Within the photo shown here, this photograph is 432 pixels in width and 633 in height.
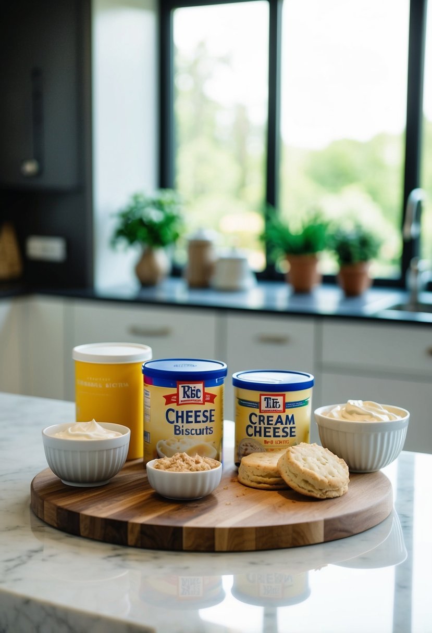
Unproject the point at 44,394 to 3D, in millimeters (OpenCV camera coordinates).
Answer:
(-743, 340, 3346)

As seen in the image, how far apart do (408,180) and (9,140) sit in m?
1.74

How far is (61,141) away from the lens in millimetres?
3309

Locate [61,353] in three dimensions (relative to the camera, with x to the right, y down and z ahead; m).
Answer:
(-0.65, 0.16, 3.26)

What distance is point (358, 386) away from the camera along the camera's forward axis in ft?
8.77

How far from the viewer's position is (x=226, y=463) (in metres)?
1.09

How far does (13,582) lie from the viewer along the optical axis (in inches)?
30.3

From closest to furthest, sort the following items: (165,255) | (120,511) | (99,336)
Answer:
1. (120,511)
2. (99,336)
3. (165,255)

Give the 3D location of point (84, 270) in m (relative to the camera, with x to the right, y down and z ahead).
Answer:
(-0.58, -0.20, 3.42)

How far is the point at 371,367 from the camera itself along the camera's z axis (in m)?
2.66

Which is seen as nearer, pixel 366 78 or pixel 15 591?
pixel 15 591

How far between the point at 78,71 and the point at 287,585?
2.84m

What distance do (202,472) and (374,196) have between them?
2700 millimetres

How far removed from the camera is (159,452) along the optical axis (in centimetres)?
100

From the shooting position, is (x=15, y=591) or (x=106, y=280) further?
(x=106, y=280)

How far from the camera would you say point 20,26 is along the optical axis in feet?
10.8

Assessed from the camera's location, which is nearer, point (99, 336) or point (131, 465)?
point (131, 465)

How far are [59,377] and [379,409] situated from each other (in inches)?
94.7

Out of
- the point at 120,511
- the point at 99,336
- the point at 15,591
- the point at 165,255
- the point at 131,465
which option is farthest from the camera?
the point at 165,255

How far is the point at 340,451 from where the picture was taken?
1.04 meters

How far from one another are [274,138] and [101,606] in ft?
10.0

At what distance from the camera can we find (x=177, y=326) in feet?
9.86

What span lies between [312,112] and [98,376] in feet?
8.77
